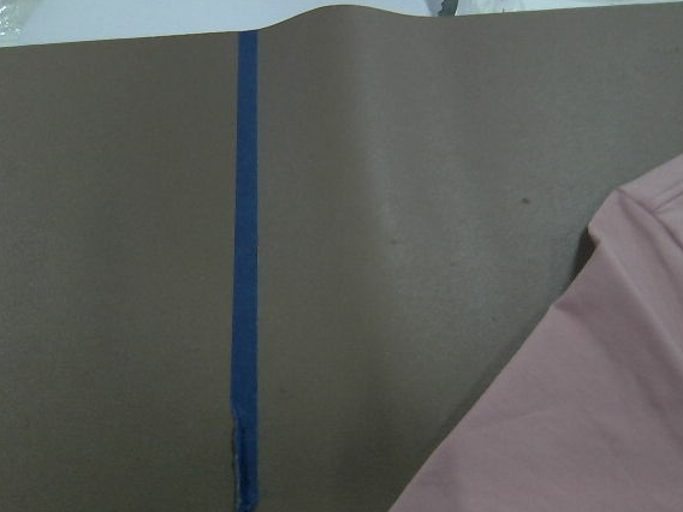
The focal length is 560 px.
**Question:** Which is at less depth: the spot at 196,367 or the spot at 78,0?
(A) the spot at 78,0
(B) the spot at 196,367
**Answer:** B

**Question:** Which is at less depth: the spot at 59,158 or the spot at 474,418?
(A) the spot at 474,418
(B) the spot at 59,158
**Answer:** A

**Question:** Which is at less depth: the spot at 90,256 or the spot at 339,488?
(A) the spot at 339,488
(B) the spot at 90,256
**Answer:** A

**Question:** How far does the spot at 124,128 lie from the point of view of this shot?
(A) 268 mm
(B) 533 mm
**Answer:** A

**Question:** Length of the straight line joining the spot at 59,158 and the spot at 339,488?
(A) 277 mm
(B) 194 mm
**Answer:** B

